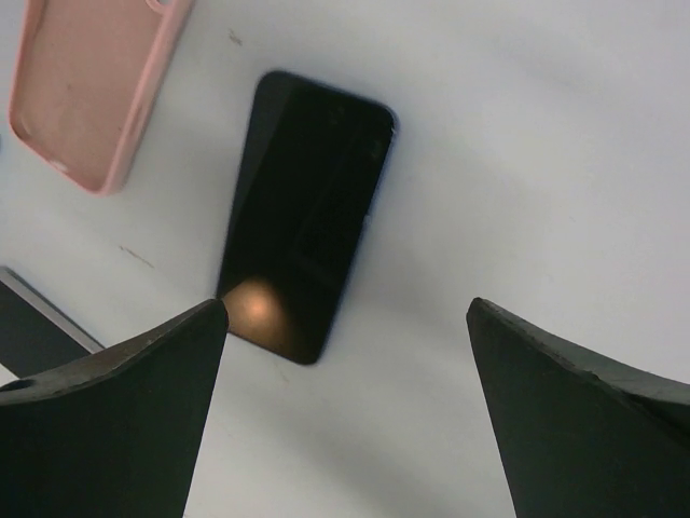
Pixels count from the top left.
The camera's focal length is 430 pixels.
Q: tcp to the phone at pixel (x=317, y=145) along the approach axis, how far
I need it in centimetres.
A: 8.6
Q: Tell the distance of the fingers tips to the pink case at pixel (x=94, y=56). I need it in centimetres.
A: 19.6
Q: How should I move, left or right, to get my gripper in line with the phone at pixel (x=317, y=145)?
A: left
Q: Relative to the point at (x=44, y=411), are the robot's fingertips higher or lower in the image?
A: higher
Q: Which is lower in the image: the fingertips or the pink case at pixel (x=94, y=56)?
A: the fingertips
